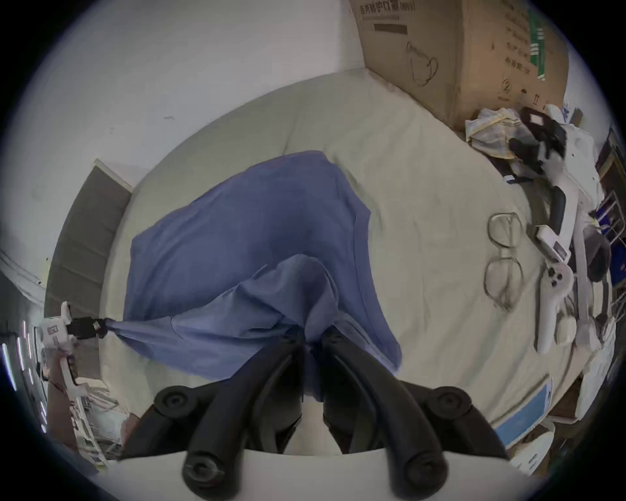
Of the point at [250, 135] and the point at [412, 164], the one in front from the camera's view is the point at [412, 164].
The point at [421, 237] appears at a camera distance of 21.1 cm.
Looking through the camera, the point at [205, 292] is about 26.2 cm away.
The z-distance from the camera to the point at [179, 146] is 68.0 cm.
